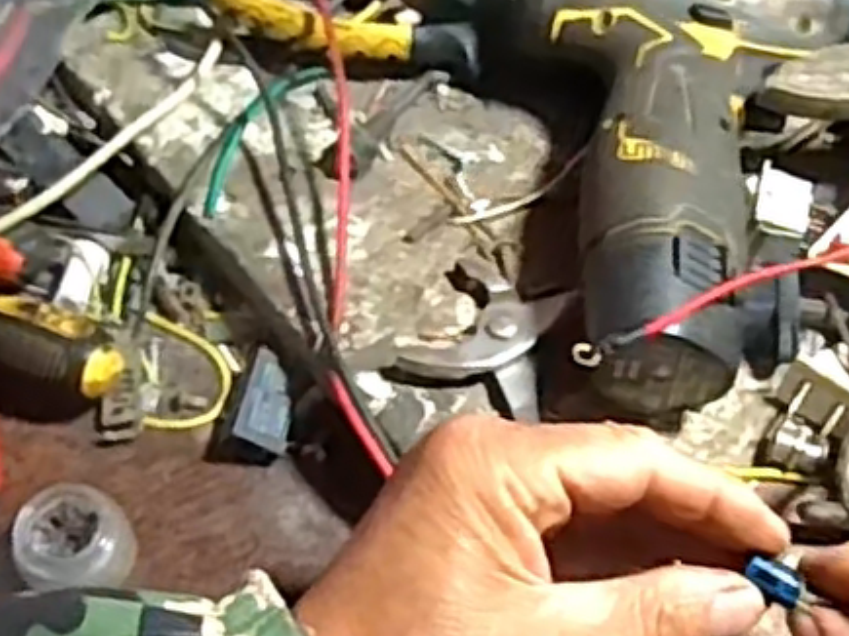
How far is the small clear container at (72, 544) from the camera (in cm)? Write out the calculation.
Edge pixels: (8, 539), (136, 539)
Actual size ≈ 4.0 cm
Size in the image = 136 − 8 = 128 px
Focal length ≈ 1190 px
Distance from the camera = focal length × actual size / size in the image = 1190 × 4.0 / 128 = 37.2 cm
